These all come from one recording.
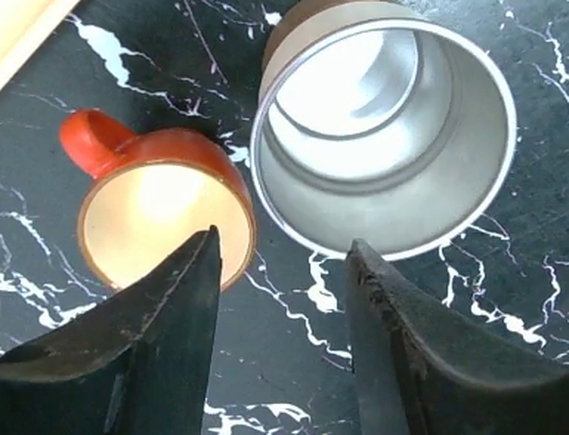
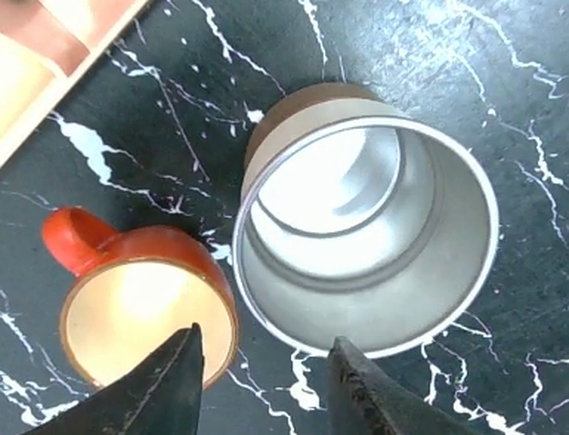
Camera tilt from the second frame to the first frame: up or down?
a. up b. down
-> b. down
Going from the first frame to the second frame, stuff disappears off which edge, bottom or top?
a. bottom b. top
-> a. bottom
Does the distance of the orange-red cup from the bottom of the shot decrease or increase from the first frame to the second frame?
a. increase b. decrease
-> b. decrease
